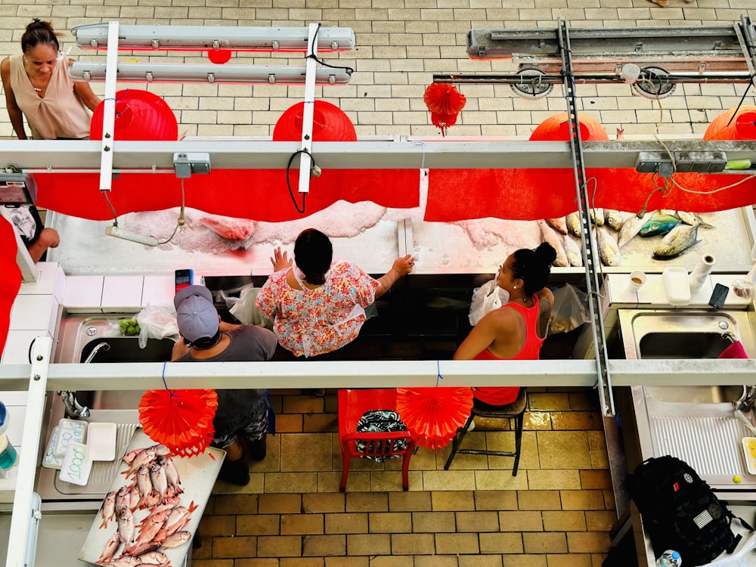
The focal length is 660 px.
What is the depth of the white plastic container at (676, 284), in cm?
428.9
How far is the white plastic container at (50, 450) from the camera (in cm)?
384.8
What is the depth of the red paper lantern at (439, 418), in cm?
296.9
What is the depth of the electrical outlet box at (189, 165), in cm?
287.7
